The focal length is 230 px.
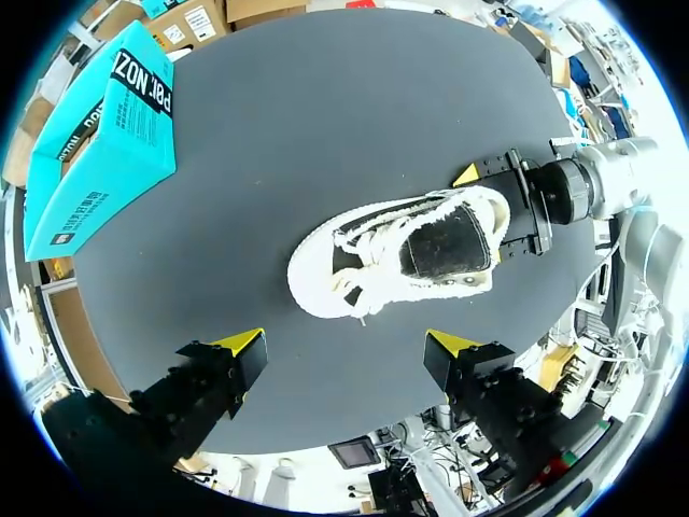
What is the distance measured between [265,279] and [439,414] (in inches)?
44.85

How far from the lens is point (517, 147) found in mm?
269

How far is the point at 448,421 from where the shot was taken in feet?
2.675

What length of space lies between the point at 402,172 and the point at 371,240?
11.9cm

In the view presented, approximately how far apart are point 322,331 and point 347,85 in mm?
308

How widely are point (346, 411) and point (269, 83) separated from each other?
0.463 meters

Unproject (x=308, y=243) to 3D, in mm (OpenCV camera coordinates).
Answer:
(-36, -8, 215)

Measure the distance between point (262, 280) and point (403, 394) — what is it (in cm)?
25.3

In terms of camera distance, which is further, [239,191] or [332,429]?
[332,429]

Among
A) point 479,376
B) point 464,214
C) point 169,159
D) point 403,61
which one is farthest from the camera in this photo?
point 403,61

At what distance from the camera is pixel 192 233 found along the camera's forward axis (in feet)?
0.749

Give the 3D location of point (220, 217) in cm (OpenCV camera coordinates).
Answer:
(-14.6, -4.1, 23.2)

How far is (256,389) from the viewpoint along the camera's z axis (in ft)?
0.830

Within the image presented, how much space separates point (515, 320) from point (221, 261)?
445 mm

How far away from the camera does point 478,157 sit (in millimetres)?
261

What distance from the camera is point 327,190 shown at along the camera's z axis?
9.59 inches

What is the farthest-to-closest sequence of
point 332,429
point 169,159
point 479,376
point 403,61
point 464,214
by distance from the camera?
point 332,429 → point 403,61 → point 169,159 → point 464,214 → point 479,376

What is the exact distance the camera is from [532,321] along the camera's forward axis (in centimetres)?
30.2

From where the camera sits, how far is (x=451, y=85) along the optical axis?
9.82 inches

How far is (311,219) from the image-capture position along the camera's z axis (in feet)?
0.801

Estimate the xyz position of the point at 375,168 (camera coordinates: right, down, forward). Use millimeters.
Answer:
(33, -96, 247)

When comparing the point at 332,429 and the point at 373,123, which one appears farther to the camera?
the point at 332,429
